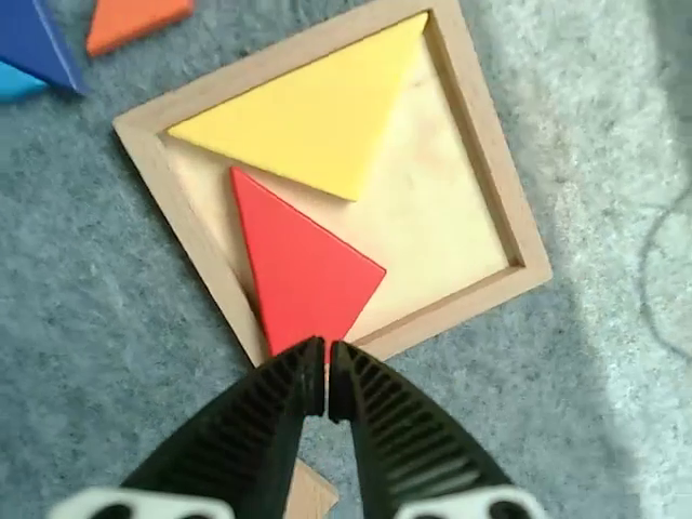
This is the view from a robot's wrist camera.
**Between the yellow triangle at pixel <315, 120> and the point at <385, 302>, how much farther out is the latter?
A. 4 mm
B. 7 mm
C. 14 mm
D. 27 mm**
D.

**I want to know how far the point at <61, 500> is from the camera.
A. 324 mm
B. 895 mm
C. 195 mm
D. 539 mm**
C.

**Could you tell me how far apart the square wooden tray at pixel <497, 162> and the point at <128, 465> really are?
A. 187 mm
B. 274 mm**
A.

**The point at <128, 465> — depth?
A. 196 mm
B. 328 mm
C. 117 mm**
A.

